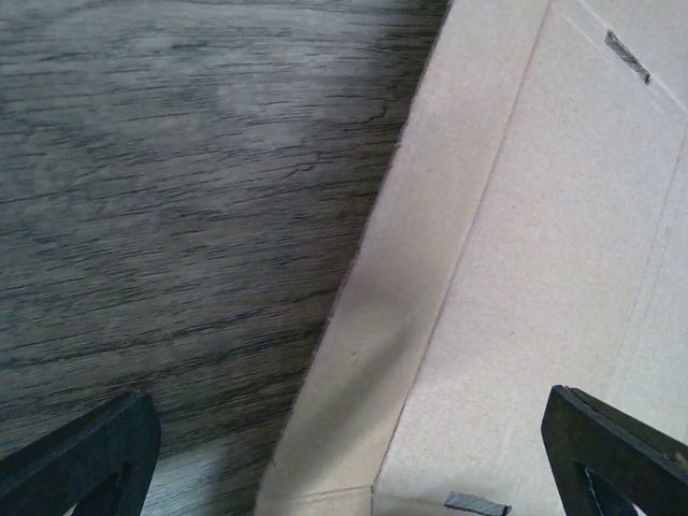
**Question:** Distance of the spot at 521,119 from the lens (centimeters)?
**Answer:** 14.2cm

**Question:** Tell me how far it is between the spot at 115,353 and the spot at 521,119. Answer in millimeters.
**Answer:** 140mm

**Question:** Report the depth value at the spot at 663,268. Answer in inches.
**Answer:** 7.1in

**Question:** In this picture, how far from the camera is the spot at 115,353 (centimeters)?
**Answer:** 9.6cm

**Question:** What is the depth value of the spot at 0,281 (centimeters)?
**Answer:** 8.6cm

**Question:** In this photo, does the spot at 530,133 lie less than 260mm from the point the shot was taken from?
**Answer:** yes

